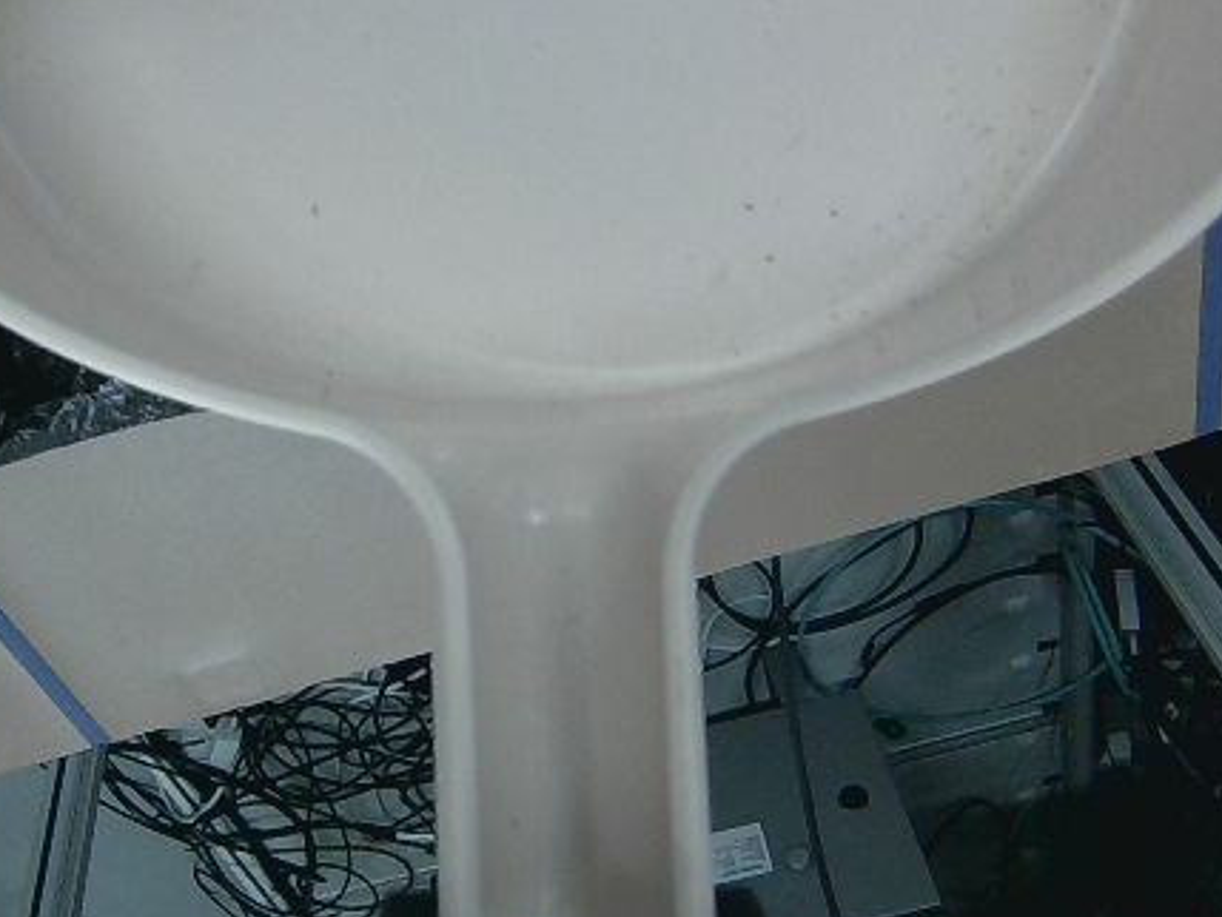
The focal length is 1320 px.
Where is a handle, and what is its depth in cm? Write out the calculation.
Pixel: (571, 778)
Endpoints: (438, 813), (706, 801)
Size in the image = √((706 - 438)² + (813 - 801)²) = 268 px
Real size ≈ 2.9 cm
Distance = focal length × real size / size in the image = 1320 × 2.9 / 268 = 14.3 cm
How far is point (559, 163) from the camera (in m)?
0.203
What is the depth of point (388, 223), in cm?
20.4
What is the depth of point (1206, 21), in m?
0.182
